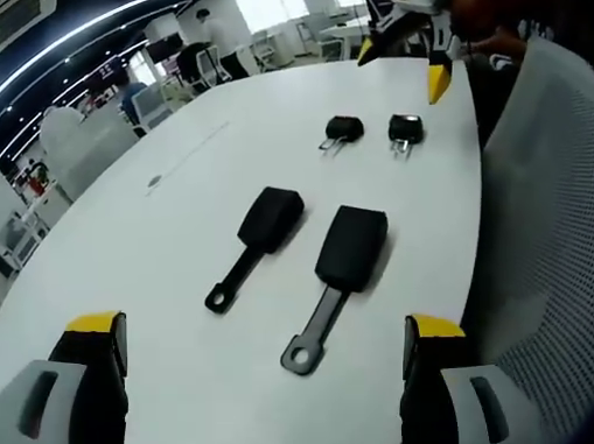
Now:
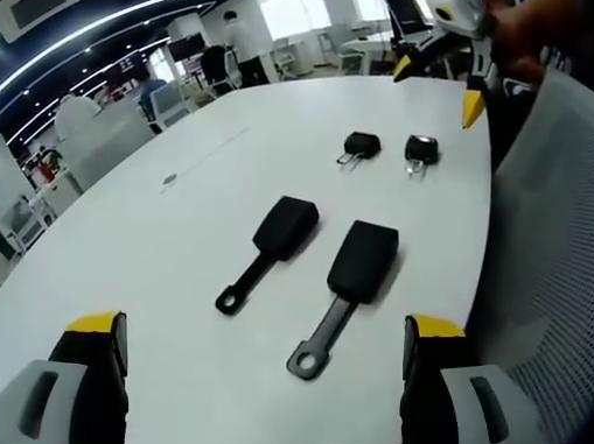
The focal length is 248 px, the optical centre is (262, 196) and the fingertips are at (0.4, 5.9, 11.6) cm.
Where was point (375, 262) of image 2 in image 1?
[364, 248]
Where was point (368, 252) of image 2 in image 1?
[356, 238]
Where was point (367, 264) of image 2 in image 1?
[356, 250]
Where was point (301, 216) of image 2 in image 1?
[285, 205]
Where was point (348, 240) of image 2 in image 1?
[334, 227]
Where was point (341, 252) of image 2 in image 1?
[328, 239]
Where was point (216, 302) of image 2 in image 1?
[206, 301]
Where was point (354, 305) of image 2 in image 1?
[346, 295]
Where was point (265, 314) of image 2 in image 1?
[255, 309]
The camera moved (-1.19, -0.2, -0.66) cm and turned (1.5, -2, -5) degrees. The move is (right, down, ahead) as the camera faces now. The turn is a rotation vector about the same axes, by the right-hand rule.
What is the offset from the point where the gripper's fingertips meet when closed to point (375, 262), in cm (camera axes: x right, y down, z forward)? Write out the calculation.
Same point in image 1: (364, 248)
Lens distortion: too large to triangulate
Depth ~ 19.7 cm
Right of the camera ~ 10.0 cm
Down from the camera ~ 5.9 cm
From the fingertips = (right, down, depth) - fingertips = (10.0, 5.9, 19.7) - (0.4, 5.9, 11.6) = (9.6, 0.0, 8.1) cm
Would the fingertips close on that exact spot? no
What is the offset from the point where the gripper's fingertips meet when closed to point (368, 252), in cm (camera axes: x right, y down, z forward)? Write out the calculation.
Same point in image 1: (356, 238)
Lens distortion: small
Corrected for the turn = (356, 238) rotated by (-1.5, 2, 5) degrees = (362, 254)
Parallax in x = 362 - 368 = -6 px, too small to triangulate
Depth ~ 20.7 cm
Right of the camera ~ 9.6 cm
Down from the camera ~ 5.1 cm
From the fingertips = (right, down, depth) - fingertips = (9.6, 5.1, 20.7) - (0.4, 5.9, 11.6) = (9.2, -0.8, 9.1) cm
Would the fingertips close on that exact spot? no
